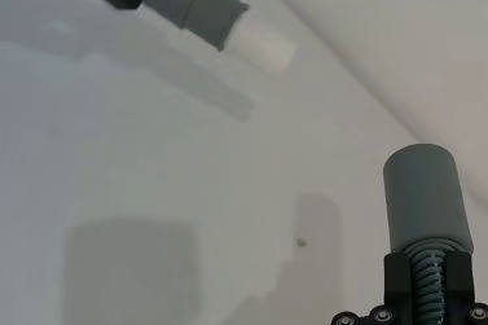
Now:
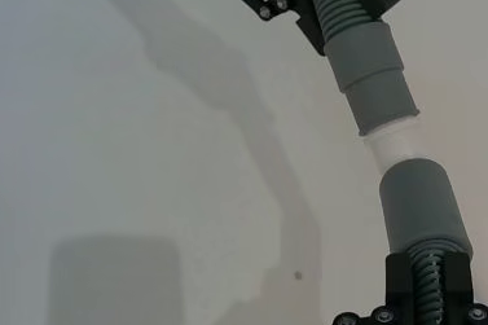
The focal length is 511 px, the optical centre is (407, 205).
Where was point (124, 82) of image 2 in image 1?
[32, 105]
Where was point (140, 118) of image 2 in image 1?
[67, 140]
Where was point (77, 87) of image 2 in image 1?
out of view
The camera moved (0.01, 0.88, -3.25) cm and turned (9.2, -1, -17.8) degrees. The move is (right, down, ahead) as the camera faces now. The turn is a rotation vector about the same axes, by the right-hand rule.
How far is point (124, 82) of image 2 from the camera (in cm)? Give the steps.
Match in image 1: (32, 105)
Lens distortion: too large to triangulate
Estimated depth ≈ 30.8 cm
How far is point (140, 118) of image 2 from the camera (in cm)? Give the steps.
Match in image 1: (67, 140)
Lens distortion: too large to triangulate
Estimated depth ≈ 30.9 cm
